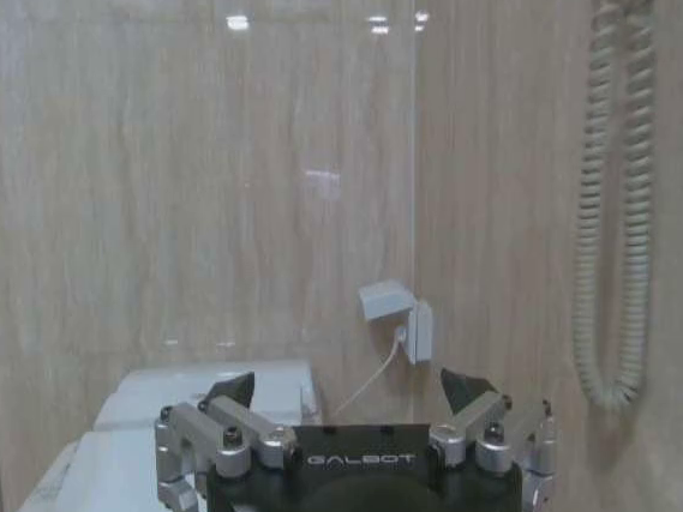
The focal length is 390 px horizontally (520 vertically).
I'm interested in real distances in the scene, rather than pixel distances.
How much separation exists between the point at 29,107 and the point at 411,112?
0.850 meters

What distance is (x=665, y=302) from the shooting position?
274mm

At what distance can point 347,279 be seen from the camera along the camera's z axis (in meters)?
0.890

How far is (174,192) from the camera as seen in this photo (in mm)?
868

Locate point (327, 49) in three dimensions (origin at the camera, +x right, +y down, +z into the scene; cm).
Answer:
(-3.2, -35.3, 87.8)

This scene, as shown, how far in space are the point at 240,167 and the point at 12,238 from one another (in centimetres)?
51.7

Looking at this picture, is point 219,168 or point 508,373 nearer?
point 508,373

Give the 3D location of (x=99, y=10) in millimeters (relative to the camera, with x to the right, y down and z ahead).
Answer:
(-532, -405, 831)

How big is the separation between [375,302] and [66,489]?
0.562m

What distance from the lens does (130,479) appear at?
0.492m

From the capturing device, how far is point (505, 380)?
1.711ft

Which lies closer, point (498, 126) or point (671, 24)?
point (671, 24)

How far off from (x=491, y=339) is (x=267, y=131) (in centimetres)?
58.7

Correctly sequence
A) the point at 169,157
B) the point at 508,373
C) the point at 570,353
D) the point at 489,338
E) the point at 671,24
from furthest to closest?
the point at 169,157 > the point at 489,338 > the point at 508,373 > the point at 570,353 > the point at 671,24

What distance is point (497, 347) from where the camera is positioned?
1.779 ft

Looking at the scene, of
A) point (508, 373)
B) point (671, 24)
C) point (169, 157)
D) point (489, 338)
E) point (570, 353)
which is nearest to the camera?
point (671, 24)

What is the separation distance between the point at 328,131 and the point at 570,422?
0.659 metres

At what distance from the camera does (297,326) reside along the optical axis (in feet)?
2.910

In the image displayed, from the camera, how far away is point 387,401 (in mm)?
888

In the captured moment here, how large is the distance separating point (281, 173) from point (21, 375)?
676mm

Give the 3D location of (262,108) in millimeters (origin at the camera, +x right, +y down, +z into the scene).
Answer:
(-180, -253, 874)

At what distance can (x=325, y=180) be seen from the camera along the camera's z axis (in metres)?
0.886

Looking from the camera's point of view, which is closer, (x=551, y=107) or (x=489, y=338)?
(x=551, y=107)
